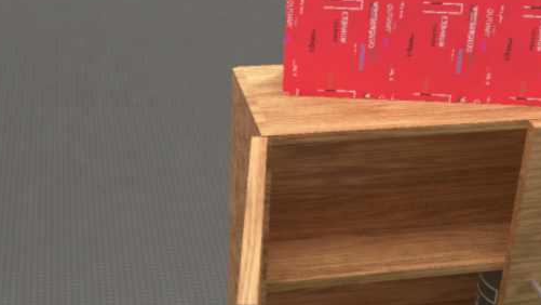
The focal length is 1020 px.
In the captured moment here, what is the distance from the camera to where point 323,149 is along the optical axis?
1.109 meters

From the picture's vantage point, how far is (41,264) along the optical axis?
8.754 ft

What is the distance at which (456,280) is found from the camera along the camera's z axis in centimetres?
123.3

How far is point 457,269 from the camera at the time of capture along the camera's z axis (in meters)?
1.030

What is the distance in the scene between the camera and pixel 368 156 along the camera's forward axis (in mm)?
1124

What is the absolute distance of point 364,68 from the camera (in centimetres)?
97.3

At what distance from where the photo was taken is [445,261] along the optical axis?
1034mm
